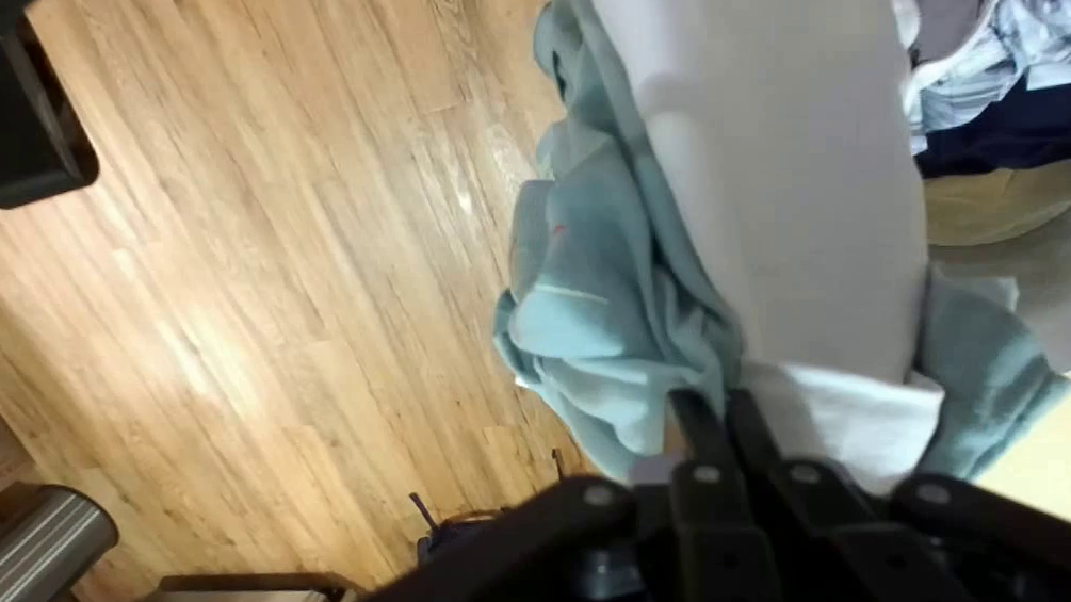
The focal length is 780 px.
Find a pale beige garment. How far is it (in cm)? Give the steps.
Pixel: (984, 208)
Endpoints: (1016, 170), (1025, 233)
Size in pixels = sqrt((1025 - 1016)^2 + (233 - 170)^2) = 64 px
Physical size ≈ 5.9 cm
Depth = focal length * physical size / size in pixels = 780 * 5.9 / 64 = 71.9 cm
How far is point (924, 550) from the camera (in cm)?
10.0
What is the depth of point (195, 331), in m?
1.952
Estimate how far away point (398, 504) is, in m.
2.172
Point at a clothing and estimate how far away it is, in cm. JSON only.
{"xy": [1051, 125], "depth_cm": 65.7}
